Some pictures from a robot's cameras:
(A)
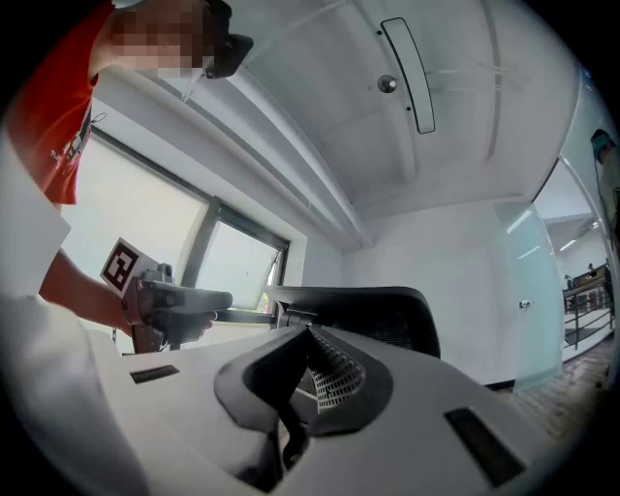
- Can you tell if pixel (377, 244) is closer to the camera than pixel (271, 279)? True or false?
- false
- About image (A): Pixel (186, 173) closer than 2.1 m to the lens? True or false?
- true
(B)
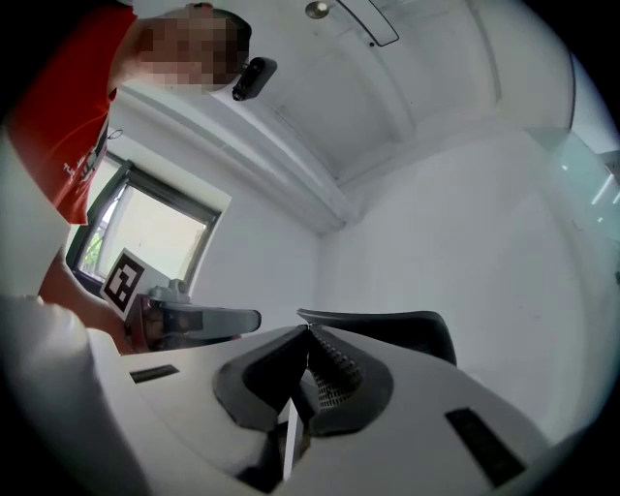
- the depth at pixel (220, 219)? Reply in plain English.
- Close to 0.95 m.
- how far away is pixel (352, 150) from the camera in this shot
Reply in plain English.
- I'd say 2.11 m.
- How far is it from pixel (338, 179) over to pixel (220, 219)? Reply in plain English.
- Around 1.96 m.
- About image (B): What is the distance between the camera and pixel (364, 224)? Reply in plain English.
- 1.57 m, roughly.
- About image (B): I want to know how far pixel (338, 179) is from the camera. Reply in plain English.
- 2.26 m or so.
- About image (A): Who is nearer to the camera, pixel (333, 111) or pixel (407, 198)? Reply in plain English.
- pixel (333, 111)
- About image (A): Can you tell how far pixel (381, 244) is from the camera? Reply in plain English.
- Estimated at 2.36 m.
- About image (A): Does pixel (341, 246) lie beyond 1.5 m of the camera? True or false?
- true
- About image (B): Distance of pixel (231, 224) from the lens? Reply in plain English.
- Around 1.00 m.
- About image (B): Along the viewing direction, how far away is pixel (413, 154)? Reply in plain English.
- The camera is 1.51 m from pixel (413, 154).
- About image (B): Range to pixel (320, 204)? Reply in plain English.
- It's roughly 1.47 m from the lens.
